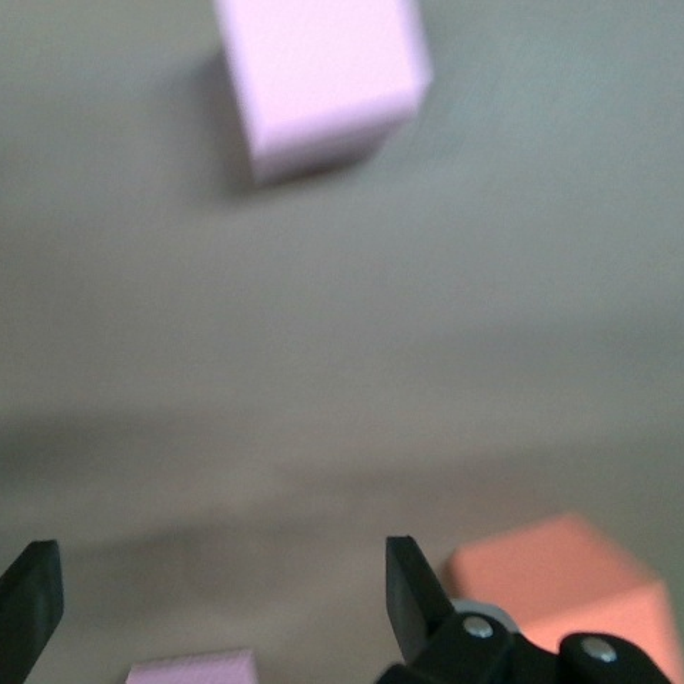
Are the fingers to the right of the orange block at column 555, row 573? no
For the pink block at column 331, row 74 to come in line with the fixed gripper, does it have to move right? no
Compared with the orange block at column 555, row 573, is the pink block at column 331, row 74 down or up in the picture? up
